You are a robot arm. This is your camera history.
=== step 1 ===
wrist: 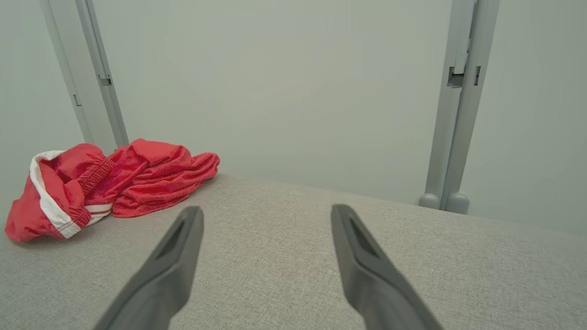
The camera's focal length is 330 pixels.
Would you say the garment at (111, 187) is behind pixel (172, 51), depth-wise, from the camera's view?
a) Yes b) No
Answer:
b) No
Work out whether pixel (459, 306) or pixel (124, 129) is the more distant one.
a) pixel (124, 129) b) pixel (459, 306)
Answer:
a) pixel (124, 129)
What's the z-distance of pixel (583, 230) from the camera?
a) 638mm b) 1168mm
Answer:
a) 638mm
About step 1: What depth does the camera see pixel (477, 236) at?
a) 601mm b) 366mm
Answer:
b) 366mm
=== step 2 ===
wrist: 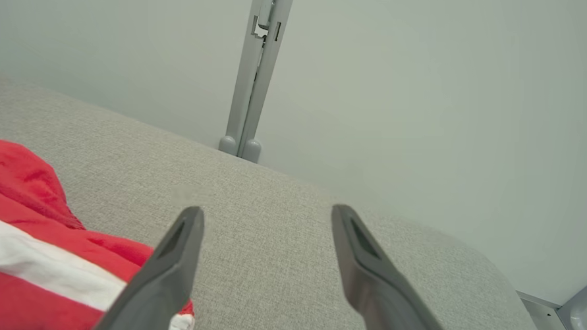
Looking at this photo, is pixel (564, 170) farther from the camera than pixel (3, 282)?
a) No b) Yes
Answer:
b) Yes
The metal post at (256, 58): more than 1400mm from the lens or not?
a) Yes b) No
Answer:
b) No
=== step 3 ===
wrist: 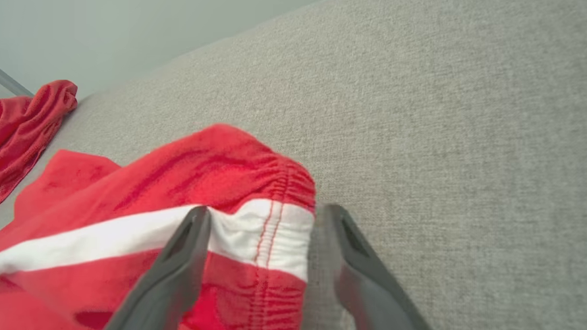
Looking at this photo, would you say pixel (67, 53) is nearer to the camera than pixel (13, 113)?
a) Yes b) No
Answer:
b) No
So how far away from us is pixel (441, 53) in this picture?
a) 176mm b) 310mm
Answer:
a) 176mm
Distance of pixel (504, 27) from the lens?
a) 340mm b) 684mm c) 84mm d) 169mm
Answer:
d) 169mm
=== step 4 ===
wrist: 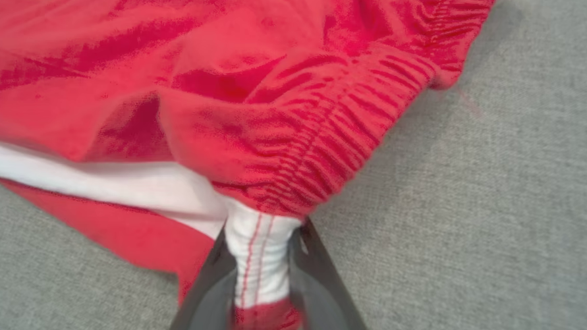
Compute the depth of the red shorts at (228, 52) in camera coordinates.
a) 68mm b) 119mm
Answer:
b) 119mm
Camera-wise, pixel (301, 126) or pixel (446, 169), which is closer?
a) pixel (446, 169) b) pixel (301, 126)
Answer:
b) pixel (301, 126)
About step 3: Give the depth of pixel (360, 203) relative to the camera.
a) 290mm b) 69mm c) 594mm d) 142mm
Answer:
d) 142mm
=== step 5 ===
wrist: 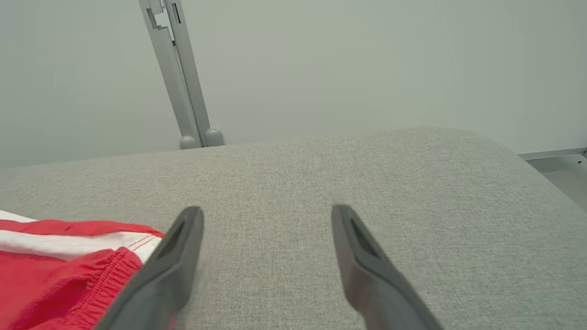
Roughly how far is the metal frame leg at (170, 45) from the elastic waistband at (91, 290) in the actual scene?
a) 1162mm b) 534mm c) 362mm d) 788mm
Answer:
b) 534mm
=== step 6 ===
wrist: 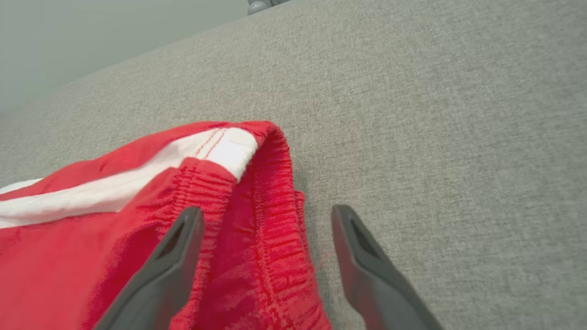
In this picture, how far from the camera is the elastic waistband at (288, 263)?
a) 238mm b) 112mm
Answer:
b) 112mm
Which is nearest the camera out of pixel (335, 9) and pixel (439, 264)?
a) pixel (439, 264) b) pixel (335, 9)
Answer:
a) pixel (439, 264)
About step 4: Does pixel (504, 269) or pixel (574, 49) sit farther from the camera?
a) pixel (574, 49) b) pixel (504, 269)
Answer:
a) pixel (574, 49)
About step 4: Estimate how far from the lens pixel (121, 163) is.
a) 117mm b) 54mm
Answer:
a) 117mm
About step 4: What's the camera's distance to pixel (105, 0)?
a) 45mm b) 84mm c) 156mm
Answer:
c) 156mm
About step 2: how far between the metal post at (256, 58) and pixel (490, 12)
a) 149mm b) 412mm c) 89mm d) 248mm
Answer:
b) 412mm
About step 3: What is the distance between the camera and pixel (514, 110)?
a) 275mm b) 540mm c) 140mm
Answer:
c) 140mm
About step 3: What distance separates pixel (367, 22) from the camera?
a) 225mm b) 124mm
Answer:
a) 225mm
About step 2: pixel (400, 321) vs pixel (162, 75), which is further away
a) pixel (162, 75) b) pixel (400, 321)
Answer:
a) pixel (162, 75)
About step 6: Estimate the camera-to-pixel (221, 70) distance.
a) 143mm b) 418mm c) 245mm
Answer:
c) 245mm
